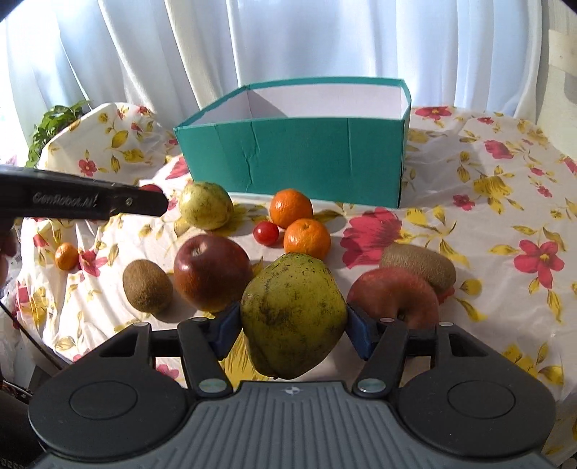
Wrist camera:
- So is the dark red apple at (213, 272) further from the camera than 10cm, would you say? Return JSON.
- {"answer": true}
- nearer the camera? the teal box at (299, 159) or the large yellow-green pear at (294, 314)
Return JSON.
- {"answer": "large yellow-green pear"}
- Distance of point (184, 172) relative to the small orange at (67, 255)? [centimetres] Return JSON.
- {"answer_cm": 25.6}
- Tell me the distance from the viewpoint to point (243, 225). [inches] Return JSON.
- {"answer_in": 12.5}
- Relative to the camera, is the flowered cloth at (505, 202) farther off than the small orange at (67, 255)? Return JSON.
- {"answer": false}
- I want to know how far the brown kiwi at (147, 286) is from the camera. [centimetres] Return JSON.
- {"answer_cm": 22.4}
